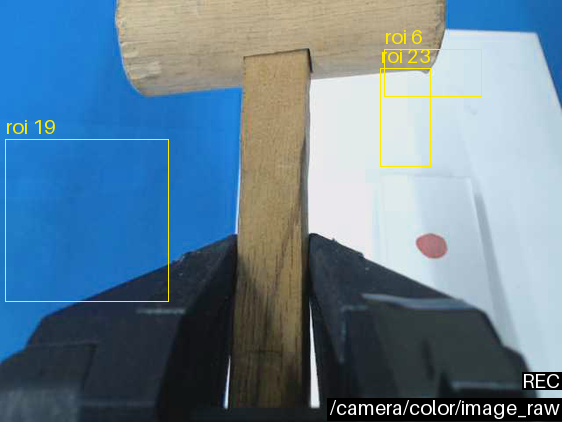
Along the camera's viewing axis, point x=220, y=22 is 5.9 inches out.
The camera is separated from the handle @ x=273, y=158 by 5.5 inches.
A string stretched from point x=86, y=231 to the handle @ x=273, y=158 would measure 9.2 inches.
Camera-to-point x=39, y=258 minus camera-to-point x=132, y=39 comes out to 7.0 inches.
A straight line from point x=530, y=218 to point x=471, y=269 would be 2.5 inches long.
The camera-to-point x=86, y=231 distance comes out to 13.4 inches.
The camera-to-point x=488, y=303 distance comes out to 12.2 inches.
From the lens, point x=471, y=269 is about 12.4 inches away.
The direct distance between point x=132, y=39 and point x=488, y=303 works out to 9.4 inches.
